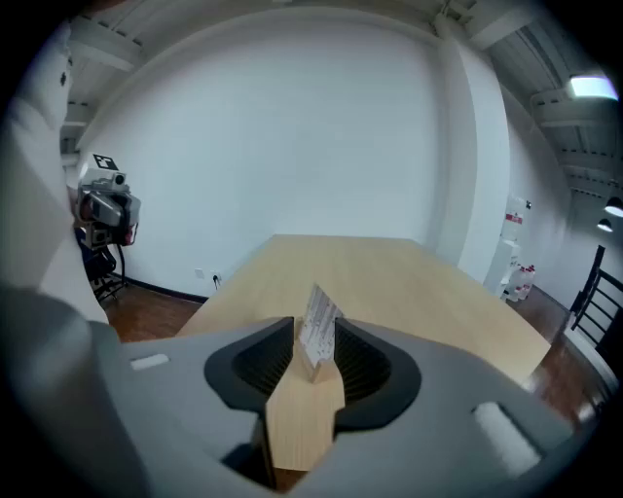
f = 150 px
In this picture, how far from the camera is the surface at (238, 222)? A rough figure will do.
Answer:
40 inches
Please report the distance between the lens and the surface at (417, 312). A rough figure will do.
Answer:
13 inches
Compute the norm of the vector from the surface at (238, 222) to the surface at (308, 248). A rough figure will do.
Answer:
24 inches
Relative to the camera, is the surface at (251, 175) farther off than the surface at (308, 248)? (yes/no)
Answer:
yes
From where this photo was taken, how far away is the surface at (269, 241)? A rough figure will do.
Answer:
34 inches
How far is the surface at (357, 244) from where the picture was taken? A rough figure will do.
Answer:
33 inches
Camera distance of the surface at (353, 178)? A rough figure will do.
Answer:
35 inches
